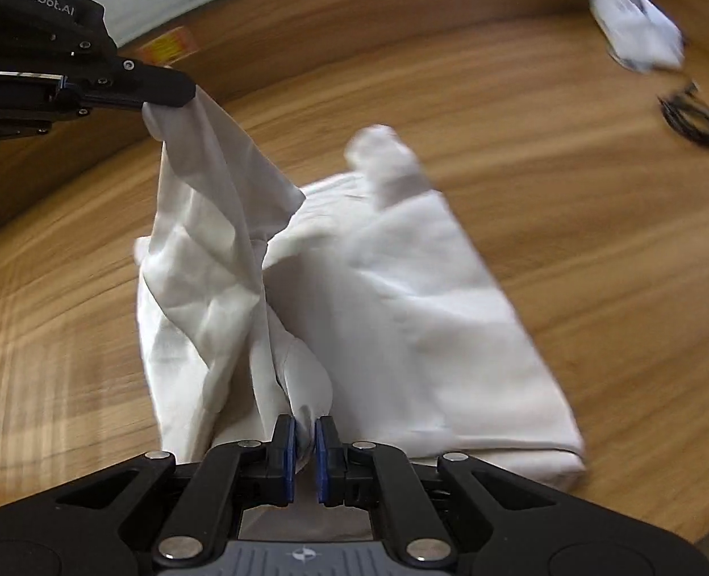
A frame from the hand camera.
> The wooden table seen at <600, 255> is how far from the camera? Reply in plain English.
It's 25.5 cm away.
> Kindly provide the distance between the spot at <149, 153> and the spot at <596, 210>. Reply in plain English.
That's roughly 47.8 cm.
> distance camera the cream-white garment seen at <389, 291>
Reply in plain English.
Somewhere near 24.7 cm.
